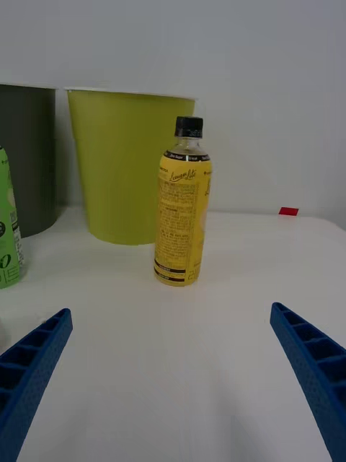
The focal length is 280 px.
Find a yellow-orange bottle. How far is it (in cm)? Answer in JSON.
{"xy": [182, 206], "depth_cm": 32.0}
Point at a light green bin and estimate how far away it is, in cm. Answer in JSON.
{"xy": [127, 167], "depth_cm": 40.4}
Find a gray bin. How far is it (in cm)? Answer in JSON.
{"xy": [25, 167], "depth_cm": 41.7}
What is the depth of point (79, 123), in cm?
39.6
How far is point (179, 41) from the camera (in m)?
0.493
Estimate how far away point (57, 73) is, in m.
0.499
